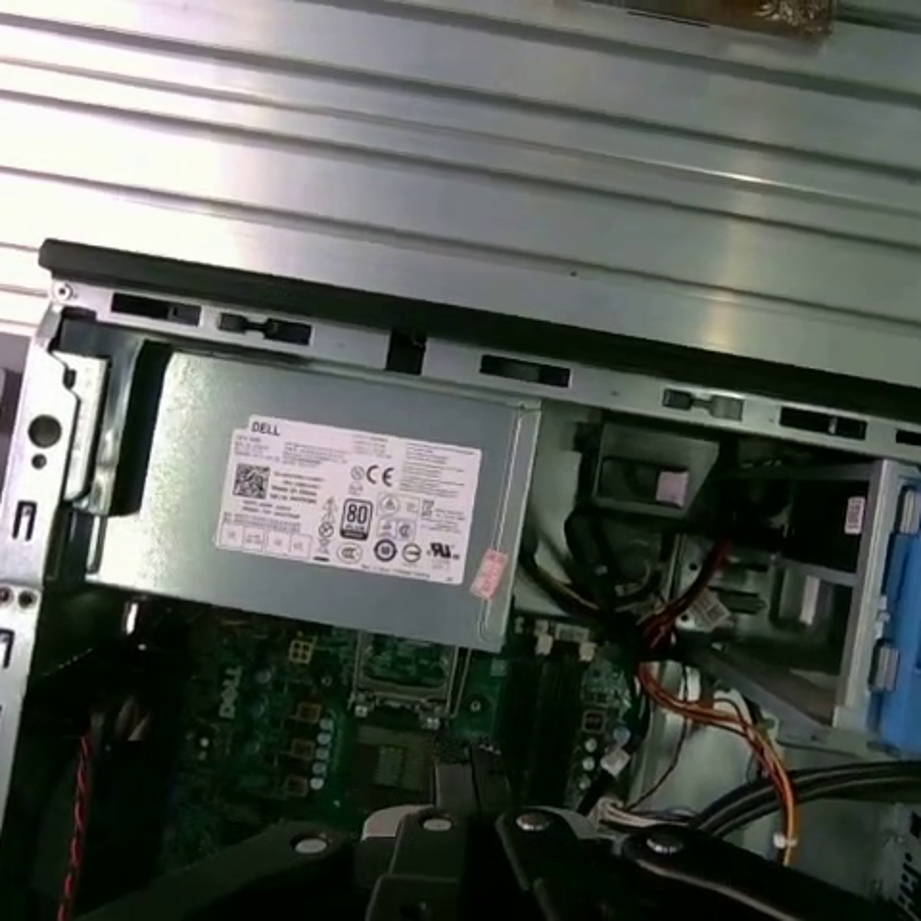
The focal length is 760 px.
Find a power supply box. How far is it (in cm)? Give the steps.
Pixel: (338, 499)
Edges: (148, 465), (521, 527)
Span in the image = sqrt((521 - 148)^2 + (527 - 465)^2) = 378 px
Actual span ≈ 11.7 cm
Distance = focal length * actual span / span in the image = 760 * 11.7 / 378 = 23.5 cm
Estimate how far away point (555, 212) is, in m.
0.396
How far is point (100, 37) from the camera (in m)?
0.392
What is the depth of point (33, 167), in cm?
39.2
